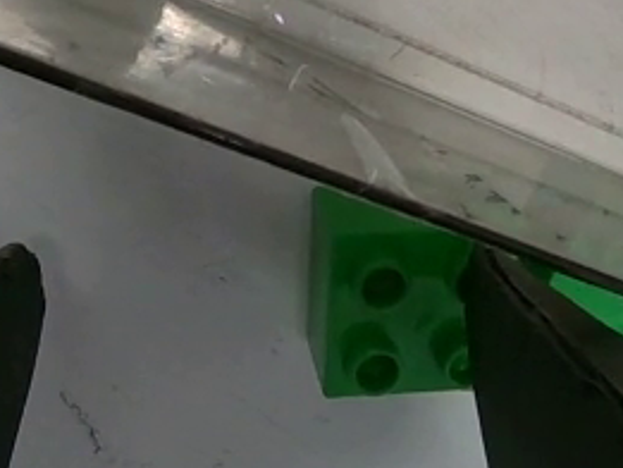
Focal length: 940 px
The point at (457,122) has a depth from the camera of 16.3 centimeters.
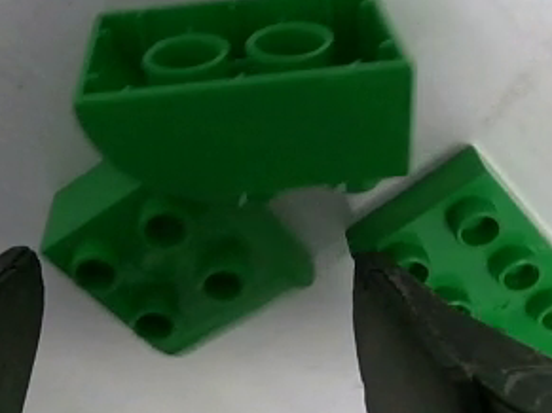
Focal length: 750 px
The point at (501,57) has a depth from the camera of 13.7 centimeters.
